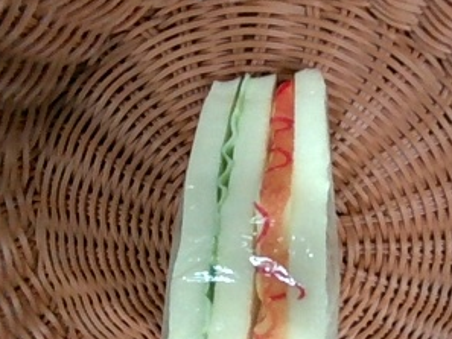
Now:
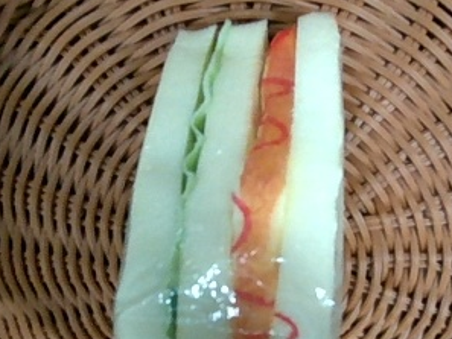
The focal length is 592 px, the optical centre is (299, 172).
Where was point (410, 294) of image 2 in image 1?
[376, 273]
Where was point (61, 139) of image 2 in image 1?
[112, 162]
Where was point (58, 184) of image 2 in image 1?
[110, 196]
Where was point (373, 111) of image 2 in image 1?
[345, 136]
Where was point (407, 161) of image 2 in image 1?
[370, 174]
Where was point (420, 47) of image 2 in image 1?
[379, 87]
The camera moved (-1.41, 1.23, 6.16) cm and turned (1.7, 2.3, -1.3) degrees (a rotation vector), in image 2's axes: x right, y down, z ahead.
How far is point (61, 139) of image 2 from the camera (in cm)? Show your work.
In image 1: (112, 162)
Lens distortion: small
Without the rotation = (112, 162) rotated by (-1.7, -2.3, 1.3) degrees = (86, 175)
Parallax in y = 175 − 139 = 36 px
Pixels from centre = 175 − 172 = 3 px
Depth = (focal length × move down − pixels from centre × move ahead) / parallax = (592 × 1.23 − 3 × 6.16) / 36 = (728.16 − 18.48) / 36 = 709.68 / 36 = 19.7 cm
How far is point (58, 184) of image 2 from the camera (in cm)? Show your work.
In image 1: (110, 196)
Lens distortion: small
Without the rotation = (110, 196) rotated by (-1.7, -2.3, 1.3) degrees = (82, 209)
Parallax in y = 209 − 184 = 25 px
Pixels from centre = 209 − 172 = 37 px
Depth = (focal length × move down − pixels from centre × move ahead) / parallax = (592 × 1.23 − 37 × 6.16) / 25 = (728.16 − 227.92) / 25 = 500.24 / 25 = 20.0 cm
